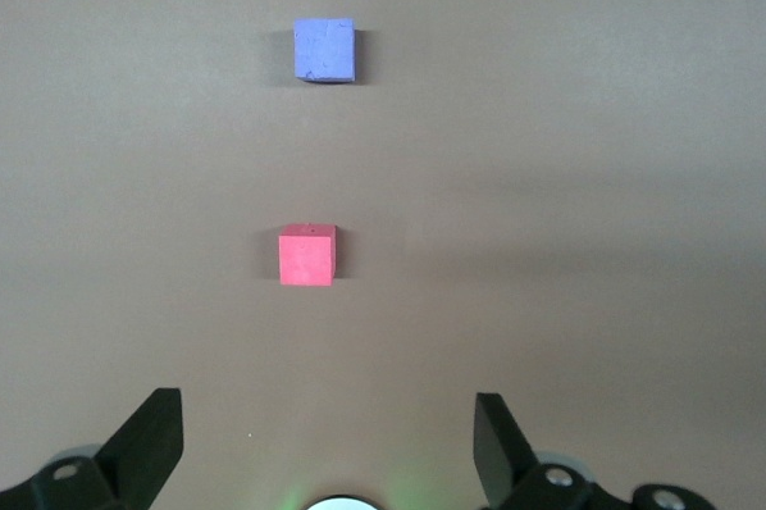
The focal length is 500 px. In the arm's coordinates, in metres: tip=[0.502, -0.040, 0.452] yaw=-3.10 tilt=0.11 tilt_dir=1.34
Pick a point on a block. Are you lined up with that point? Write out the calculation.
Block: at (323, 41)
Going straight down, the gripper lands at: (362, 212)
Error right in the image ≈ -0.035 m
Error up in the image ≈ 0.191 m
Image right, in the arm's axes = (cos(yaw), sin(yaw)) = (cos(-3.10), sin(-3.10)) = (-0.999, -0.042)
Image up, in the arm's axes = (-sin(yaw), cos(yaw)) = (0.042, -0.999)
Move = error right × image right + error up × image up = -0.035 × (-0.999, -0.042) + 0.191 × (0.042, -0.999) = (0.043, -0.189) m
Goal = tip + move = (0.502, -0.040) + (0.043, -0.189) = (0.545, -0.229) m
Length of the move = √(0.043² + (-0.189)²) = 0.194 m
Lined up (within 0.02 m)? 0.194 ≥ 0.02, so no
